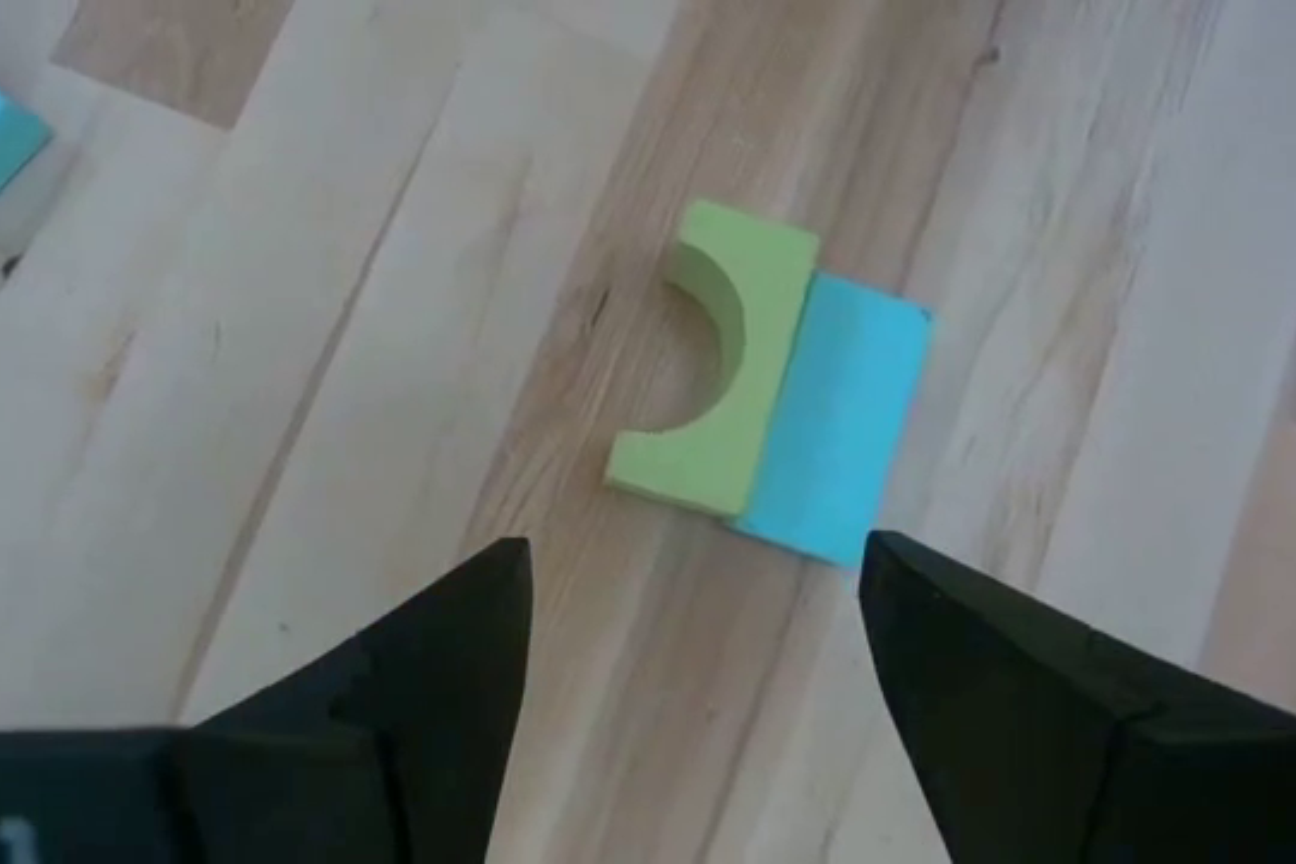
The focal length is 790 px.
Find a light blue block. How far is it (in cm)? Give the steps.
Pixel: (862, 334)
Opposite edges: (795, 548), (878, 292)
Apparent size = √((878 − 795)² + (548 − 292)²) = 269 px
Real size ≈ 6.0 cm
Distance = focal length × real size ÷ apparent size = 790 × 6.0 ÷ 269 = 17.6 cm
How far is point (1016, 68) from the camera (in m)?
0.199
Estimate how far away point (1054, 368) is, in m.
0.192
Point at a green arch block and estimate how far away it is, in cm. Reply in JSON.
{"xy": [745, 260], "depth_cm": 15.9}
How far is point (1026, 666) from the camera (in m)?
0.069
